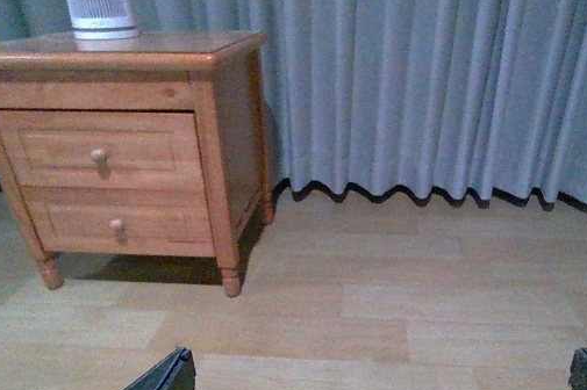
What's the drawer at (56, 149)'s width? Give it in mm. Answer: 143 mm
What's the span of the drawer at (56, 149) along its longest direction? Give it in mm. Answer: 360 mm
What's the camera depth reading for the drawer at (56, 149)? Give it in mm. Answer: 842 mm
